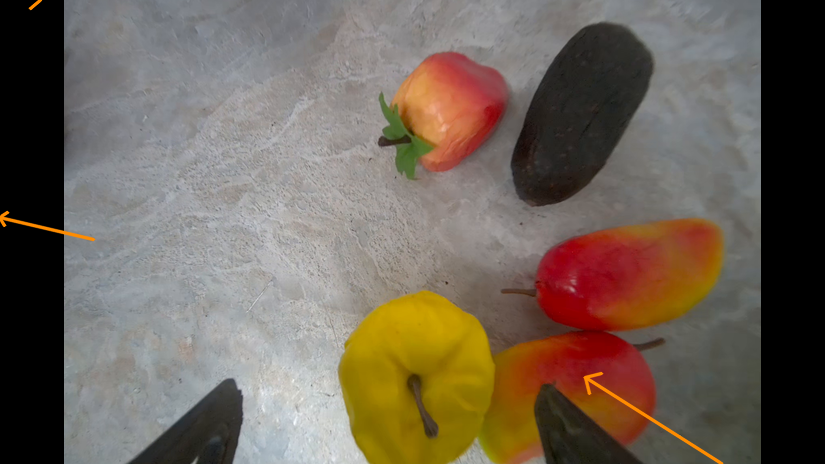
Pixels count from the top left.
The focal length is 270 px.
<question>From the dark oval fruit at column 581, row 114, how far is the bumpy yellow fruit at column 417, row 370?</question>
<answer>13.8 cm.</answer>
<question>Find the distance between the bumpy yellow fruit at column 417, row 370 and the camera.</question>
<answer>10.3 cm.</answer>
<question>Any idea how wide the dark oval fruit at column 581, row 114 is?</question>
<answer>4.8 cm.</answer>
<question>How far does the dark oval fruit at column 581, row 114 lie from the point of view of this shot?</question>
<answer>13.6 cm.</answer>
